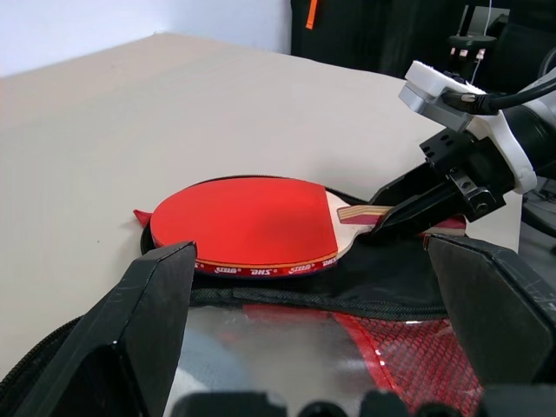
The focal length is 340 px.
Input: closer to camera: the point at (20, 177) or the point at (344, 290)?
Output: The point at (344, 290)
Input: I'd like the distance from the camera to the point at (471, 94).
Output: 180mm
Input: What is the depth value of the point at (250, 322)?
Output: 210mm
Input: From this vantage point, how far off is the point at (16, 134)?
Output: 383mm
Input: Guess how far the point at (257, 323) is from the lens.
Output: 210mm
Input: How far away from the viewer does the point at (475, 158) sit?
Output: 219mm
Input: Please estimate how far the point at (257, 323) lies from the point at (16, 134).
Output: 369mm
